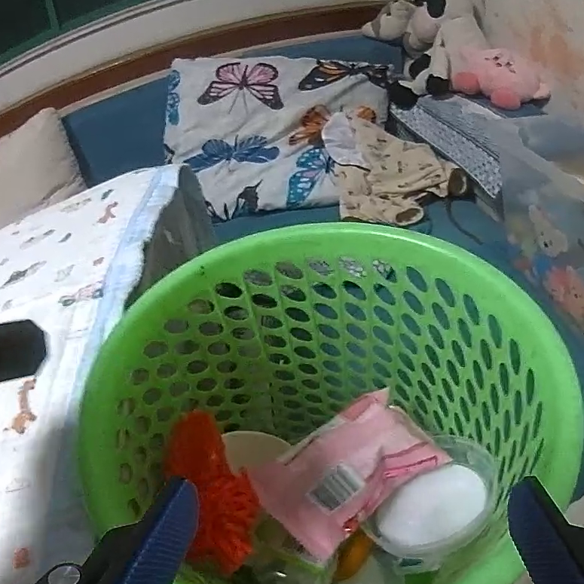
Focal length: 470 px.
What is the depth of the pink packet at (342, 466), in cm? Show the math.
True size ≈ 6.2 cm
Edges: (315, 431), (376, 508)
Size in the image = √((376 - 315)² + (508 - 431)²) = 98 px
Depth = focal length × true size / size in the image = 470 × 6.2 / 98 = 29.7 cm
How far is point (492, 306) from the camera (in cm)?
27.7
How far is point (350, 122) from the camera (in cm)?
101.8
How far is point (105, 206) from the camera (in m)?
0.473
